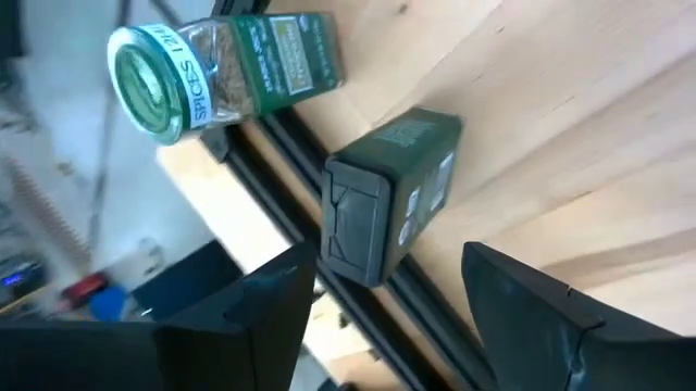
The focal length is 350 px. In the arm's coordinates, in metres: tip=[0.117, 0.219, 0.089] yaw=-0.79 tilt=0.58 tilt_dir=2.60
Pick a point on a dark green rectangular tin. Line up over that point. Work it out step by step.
Dark green rectangular tin: at (387, 174)
Spot straight below the gripper: (476, 158)
Error right in the picture ≈ -0.008 m
Error up in the picture ≈ 0.022 m (measured in the arm's xy plane; from this camera angle, the point appears below the landing spot)
Picture right, in the arm's axes = (cos(yaw), sin(yaw)) = (cos(-0.79), sin(-0.79)) = (0.704, -0.710)
Picture up, in the arm's axes = (-sin(yaw), cos(yaw)) = (0.710, 0.704)
Move = error right × picture right + error up × picture up = -0.008 × (0.704, -0.710) + 0.022 × (0.710, 0.704) = (0.010, 0.021) m
Goal = tip + move = (0.117, 0.219) + (0.010, 0.021) = (0.127, 0.240) m
Distance to move = √(0.010² + 0.021²) = 0.023 m
Lined up before the move (within 0.02 m)? 0.023 ≥ 0.02, so no
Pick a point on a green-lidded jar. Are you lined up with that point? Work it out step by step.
Green-lidded jar: at (207, 74)
Spot straight below the gripper: (476, 158)
Error right in the picture ≈ -0.084 m
Error up in the picture ≈ 0.049 m
Picture right, in the arm's axes = (cos(yaw), sin(yaw)) = (cos(-0.79), sin(-0.79)) = (0.704, -0.710)
Picture up, in the arm's axes = (-sin(yaw), cos(yaw)) = (0.710, 0.704)
Move = error right × picture right + error up × picture up = -0.084 × (0.704, -0.710) + 0.049 × (0.710, 0.704) = (-0.024, 0.094) m
Goal = tip + move = (0.117, 0.219) + (-0.024, 0.094) = (0.093, 0.313) m
Distance to move = √((-0.024)² + 0.094²) = 0.097 m
Lined up (within 0.02 m)? 0.097 ≥ 0.02, so no
